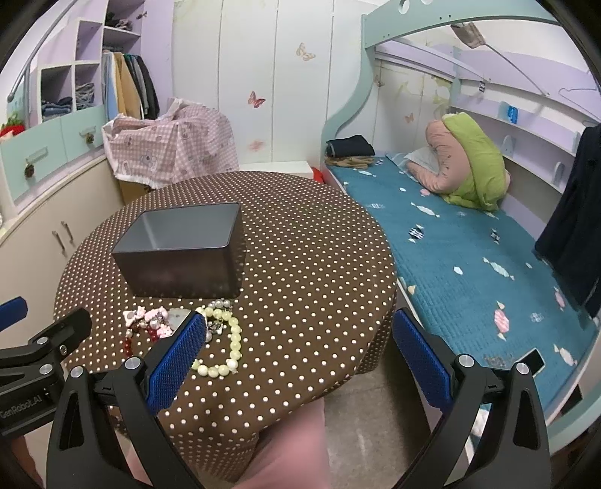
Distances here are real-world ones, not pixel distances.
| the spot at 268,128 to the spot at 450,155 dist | 1297 mm |
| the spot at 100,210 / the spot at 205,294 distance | 1073 mm |
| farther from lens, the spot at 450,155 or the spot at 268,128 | the spot at 268,128 |
